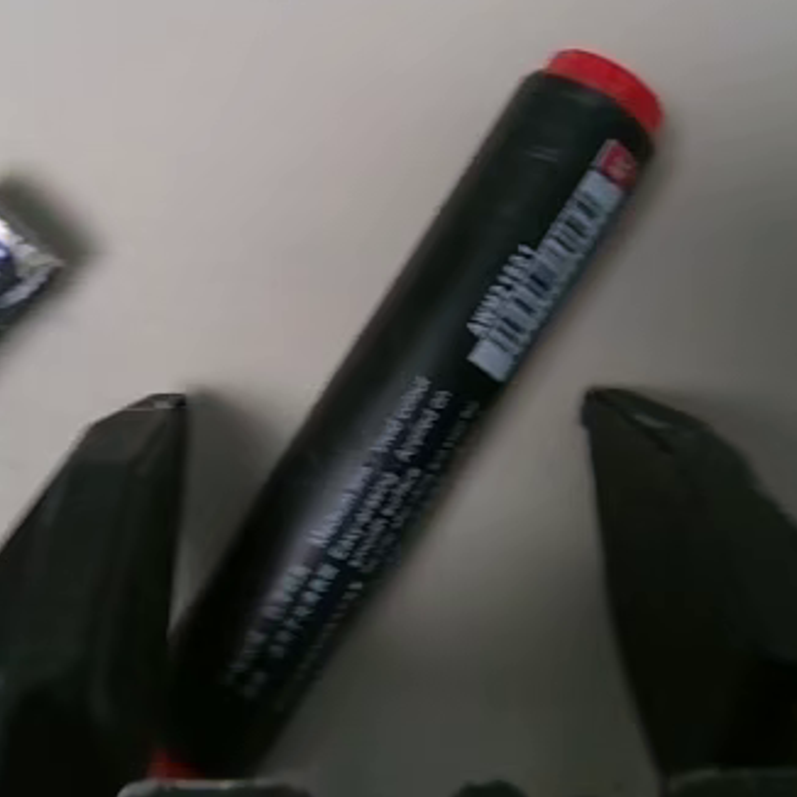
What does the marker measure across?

1.7 centimetres.

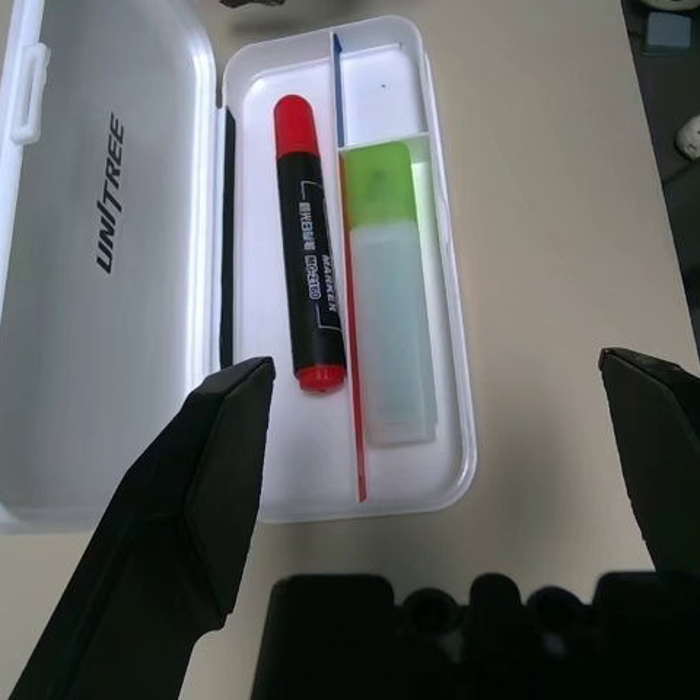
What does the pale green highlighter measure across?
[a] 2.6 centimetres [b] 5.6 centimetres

[a] 2.6 centimetres

